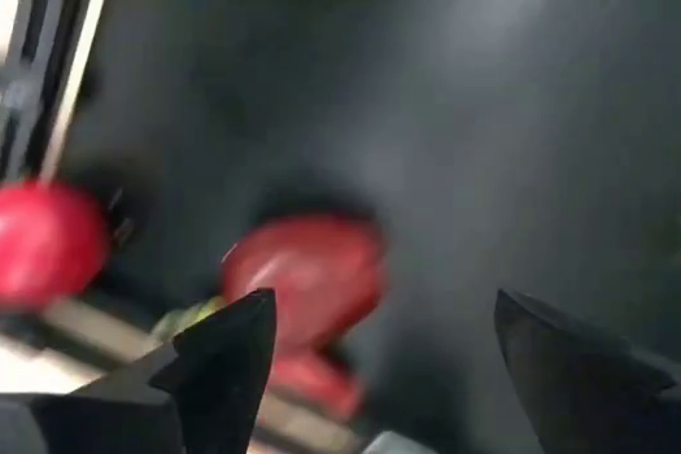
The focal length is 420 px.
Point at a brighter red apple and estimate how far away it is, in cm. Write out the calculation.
Pixel: (31, 240)
Edge pixels: (26, 185), (43, 305)
Span in the image = √((43 - 26)² + (305 - 185)²) = 121 px
True span ≈ 6.7 cm
Distance from the camera = focal length · true span / span in the image = 420 · 6.7 / 121 = 23.3 cm
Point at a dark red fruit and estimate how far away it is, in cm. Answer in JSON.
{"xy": [305, 280], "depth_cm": 21.8}
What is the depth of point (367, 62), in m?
0.21
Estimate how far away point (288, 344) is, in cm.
23.5
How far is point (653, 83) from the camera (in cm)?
20.5
